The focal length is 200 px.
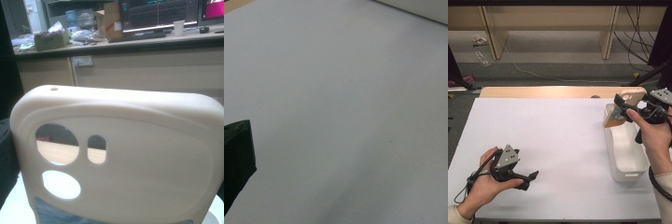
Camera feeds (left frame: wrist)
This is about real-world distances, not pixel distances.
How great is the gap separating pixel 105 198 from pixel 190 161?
36 mm

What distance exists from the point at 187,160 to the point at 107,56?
5.297 feet

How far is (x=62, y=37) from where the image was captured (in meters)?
1.718

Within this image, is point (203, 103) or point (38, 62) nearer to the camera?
point (203, 103)

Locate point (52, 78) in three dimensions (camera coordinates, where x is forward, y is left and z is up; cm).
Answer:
(186.8, 56.2, 31.3)

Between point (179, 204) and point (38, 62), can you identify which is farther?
point (38, 62)

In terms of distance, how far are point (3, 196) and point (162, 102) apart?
0.222 ft

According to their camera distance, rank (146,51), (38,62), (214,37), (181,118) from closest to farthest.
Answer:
(181,118) < (214,37) < (146,51) < (38,62)

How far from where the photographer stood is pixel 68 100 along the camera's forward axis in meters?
0.071

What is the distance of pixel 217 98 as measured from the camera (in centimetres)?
152.8

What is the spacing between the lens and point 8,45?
1275 millimetres

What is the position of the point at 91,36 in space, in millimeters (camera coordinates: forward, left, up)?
(1799, 191, 670)

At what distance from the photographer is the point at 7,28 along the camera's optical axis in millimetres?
1234

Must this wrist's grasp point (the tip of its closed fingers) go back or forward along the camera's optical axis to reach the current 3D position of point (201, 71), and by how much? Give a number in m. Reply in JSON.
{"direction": "forward", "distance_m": 1.362}

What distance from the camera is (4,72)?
1.353 m

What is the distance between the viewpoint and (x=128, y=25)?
185.4 centimetres

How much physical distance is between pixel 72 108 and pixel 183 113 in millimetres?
37

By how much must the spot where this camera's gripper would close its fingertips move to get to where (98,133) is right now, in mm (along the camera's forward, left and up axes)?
(-39, 1, -1)

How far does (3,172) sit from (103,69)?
1.656 metres

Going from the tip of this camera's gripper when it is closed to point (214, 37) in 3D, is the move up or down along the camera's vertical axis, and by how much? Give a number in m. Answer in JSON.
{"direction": "up", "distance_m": 0.464}

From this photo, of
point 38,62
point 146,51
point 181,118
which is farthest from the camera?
point 38,62

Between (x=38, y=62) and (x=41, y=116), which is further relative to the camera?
(x=38, y=62)

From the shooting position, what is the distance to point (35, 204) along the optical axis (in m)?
0.088

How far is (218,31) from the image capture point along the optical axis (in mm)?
1431

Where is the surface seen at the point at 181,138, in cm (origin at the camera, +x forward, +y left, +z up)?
(7.2, -2.3, -0.9)

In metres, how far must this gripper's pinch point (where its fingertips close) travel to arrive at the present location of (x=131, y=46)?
1.448
